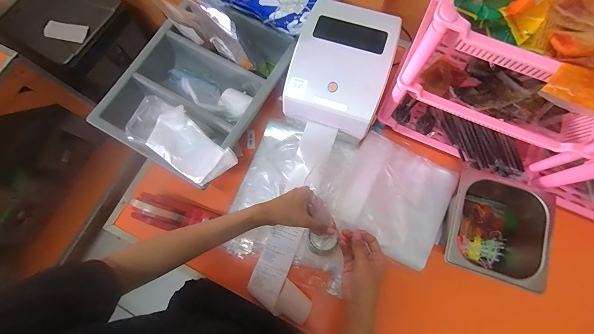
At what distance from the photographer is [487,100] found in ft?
1.527

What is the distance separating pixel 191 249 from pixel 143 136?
267mm

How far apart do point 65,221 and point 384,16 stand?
5.240 ft

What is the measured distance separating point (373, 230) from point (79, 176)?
4.713ft

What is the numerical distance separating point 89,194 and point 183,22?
4.081 ft

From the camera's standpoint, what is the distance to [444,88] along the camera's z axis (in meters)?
0.491

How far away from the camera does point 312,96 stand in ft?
1.706

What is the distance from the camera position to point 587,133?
436 mm

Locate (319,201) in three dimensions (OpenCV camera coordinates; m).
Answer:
(0.035, 0.056, 0.458)

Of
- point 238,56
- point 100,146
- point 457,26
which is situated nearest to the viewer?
point 457,26

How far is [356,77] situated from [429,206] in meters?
0.294

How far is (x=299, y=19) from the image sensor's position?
0.598 metres

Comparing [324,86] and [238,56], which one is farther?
[238,56]

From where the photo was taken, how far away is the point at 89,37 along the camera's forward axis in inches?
47.37

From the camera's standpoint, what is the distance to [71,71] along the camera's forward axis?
1.237 metres

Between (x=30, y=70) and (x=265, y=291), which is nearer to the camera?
(x=265, y=291)

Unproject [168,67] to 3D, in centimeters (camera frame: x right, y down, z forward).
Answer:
(-29.4, -22.8, 65.9)

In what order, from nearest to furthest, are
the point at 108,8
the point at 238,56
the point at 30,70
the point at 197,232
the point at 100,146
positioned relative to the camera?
1. the point at 197,232
2. the point at 238,56
3. the point at 30,70
4. the point at 108,8
5. the point at 100,146

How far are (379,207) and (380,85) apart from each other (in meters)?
0.231

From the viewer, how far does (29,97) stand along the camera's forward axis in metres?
0.803

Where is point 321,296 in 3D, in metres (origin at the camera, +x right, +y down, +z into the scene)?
(0.046, 0.247, 0.548)

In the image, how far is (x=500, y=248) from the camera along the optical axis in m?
0.562

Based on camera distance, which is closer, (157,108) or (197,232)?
(197,232)
